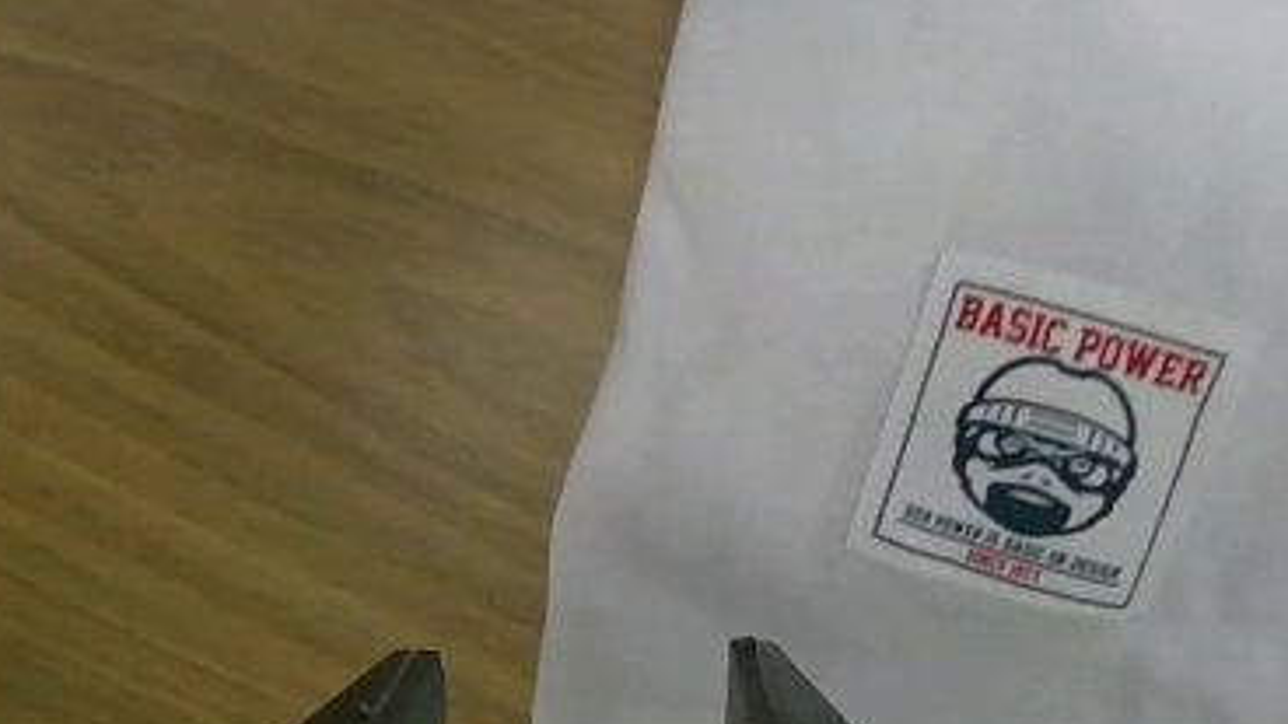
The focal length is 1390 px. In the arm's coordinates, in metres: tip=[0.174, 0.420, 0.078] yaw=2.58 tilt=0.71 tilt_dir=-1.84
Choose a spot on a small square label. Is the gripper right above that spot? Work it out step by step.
Small square label: at (1044, 442)
Going straight down, the gripper lands at: (678, 569)
Gap right in the picture ≈ 0.049 m
Gap up in the picture ≈ 0.020 m
Picture right, in the arm's axes = (cos(yaw), sin(yaw)) = (cos(2.58), sin(2.58)) = (-0.846, 0.533)
Picture up, in the arm's axes = (-sin(yaw), cos(yaw)) = (-0.533, -0.846)
Move = gap right × picture right + gap up × picture up = 0.049 × (-0.846, 0.533) + 0.020 × (-0.533, -0.846) = (-0.052, 0.009) m
New position = tip + move = (0.174, 0.420) + (-0.052, 0.009) = (0.122, 0.429) m
Length of the move = √((-0.052)² + 0.009²) = 0.053 m
Lined up (within 0.02 m)? 0.053 ≥ 0.02, so no
